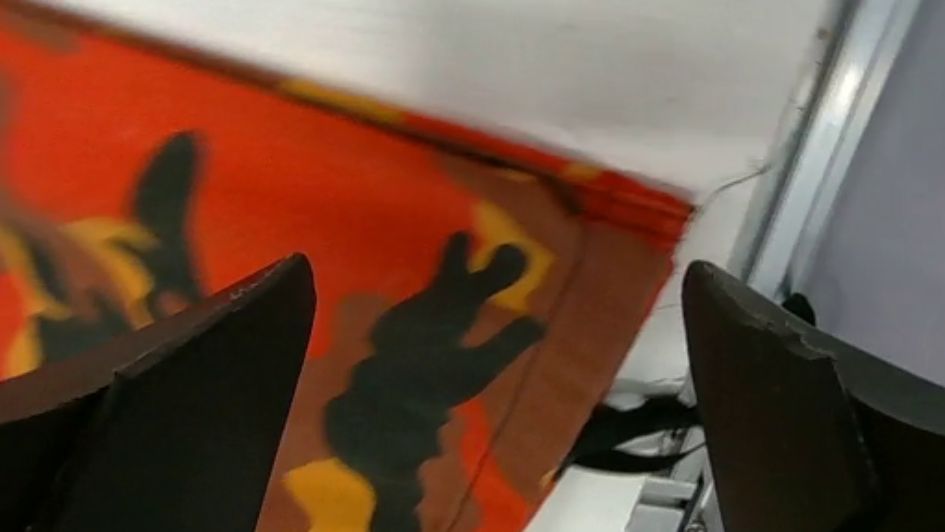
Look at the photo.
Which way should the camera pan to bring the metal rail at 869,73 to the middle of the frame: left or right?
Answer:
Right.
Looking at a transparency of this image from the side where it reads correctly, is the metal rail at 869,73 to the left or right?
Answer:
Right.
